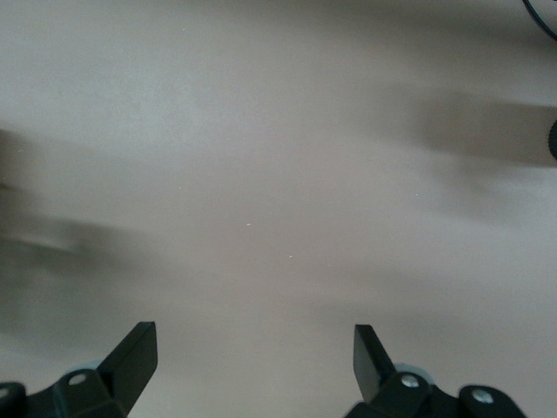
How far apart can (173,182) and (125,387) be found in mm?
469

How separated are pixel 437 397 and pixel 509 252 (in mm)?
567

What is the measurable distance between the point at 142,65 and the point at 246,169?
0.237m

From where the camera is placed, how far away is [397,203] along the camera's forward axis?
21.87 inches

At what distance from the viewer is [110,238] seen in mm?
574

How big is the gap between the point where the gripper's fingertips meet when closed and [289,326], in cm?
44.3

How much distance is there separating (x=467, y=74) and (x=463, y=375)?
1.672 feet

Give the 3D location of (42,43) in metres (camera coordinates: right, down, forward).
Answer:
(-0.386, -0.271, 0.540)

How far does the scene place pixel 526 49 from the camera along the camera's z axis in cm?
52.3

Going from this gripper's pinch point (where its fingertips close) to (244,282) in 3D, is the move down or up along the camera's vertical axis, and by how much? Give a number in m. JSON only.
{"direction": "down", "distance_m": 0.064}

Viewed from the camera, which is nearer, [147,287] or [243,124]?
[243,124]

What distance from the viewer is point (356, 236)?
563 millimetres

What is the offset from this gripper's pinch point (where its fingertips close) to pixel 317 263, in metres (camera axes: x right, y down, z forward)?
(0.072, 0.030, 0.406)

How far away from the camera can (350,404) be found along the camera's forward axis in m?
0.596

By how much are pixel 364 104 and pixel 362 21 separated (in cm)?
12.7

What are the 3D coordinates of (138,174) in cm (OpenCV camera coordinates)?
(-23.7, -6.0, 56.0)

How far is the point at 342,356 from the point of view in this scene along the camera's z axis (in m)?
0.587

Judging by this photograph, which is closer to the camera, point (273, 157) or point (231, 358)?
point (273, 157)

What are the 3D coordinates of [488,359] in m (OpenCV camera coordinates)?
(0.362, 0.259, 0.581)

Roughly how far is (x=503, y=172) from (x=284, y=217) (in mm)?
366

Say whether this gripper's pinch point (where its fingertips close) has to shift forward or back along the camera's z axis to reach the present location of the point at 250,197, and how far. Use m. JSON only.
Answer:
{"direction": "forward", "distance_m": 0.396}

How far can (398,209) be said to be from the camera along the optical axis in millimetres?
557

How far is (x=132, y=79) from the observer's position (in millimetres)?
543

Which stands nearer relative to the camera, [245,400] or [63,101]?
[63,101]

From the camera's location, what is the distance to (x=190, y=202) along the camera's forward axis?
563 mm
